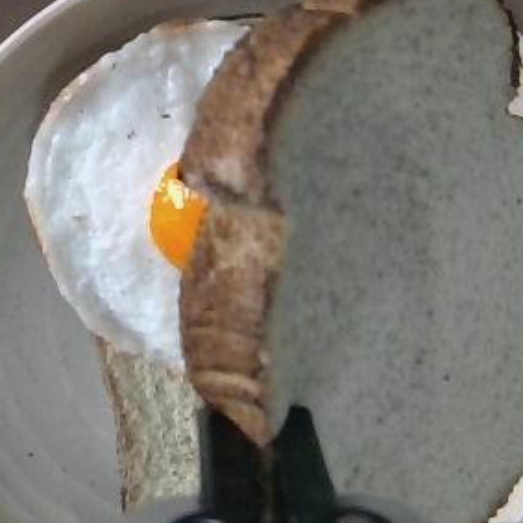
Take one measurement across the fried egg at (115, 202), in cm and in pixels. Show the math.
Actual size ≈ 7.7 cm
Opposite edges: (92, 331), (148, 31)
Size in the image = √((148 − 92)² + (331 − 31)²) = 305 px
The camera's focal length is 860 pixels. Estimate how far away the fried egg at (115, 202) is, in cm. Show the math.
Distance from the camera = focal length × actual size / size in the image = 860 × 7.7 / 305 = 21.7 cm
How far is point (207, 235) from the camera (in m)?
0.141
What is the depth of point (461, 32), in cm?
15.3
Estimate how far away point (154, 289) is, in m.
0.214
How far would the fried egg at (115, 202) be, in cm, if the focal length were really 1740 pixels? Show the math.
Distance from the camera = focal length × actual size / size in the image = 1740 × 7.7 / 305 = 43.9 cm
